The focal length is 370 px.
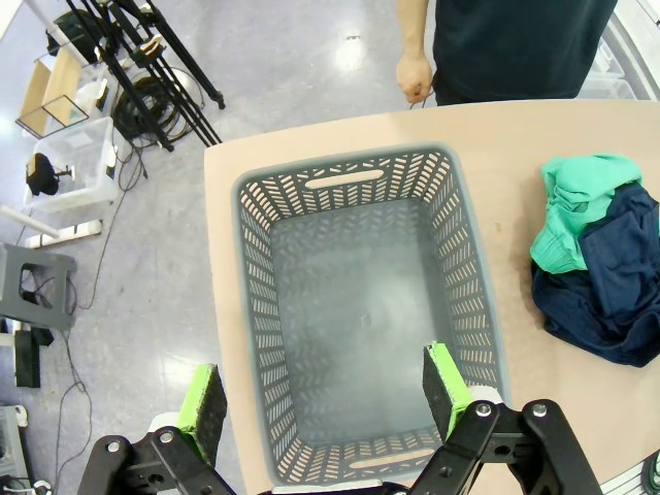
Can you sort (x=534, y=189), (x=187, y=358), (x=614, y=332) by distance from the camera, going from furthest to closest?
(x=187, y=358) → (x=534, y=189) → (x=614, y=332)

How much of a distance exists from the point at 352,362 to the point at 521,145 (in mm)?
380

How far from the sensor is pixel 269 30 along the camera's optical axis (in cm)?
161.6

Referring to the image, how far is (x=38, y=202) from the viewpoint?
4.457ft

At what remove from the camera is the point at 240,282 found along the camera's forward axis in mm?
330

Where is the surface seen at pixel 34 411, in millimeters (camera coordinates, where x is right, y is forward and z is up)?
(-1426, 1270, -778)

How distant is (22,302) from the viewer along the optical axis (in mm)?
1076

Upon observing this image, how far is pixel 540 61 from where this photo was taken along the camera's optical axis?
554 mm

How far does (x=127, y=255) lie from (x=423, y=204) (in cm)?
135.2

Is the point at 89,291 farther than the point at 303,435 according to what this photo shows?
Yes

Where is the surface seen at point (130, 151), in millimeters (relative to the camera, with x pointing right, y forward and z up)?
(-921, 1519, 464)

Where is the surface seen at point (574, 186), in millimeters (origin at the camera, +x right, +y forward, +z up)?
(278, 354, 74)

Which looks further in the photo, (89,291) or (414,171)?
(89,291)

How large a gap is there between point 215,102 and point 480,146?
4.546 ft

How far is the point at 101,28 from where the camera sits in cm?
77.4

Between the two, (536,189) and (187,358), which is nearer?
(536,189)

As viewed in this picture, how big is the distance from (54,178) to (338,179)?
5.660 feet

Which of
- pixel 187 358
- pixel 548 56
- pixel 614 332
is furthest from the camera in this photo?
pixel 187 358

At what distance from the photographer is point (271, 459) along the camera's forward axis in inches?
11.63

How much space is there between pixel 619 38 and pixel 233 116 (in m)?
2.342

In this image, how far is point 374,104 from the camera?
147.4 centimetres

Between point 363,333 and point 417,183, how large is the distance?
7.33 inches

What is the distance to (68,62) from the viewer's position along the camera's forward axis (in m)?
1.371
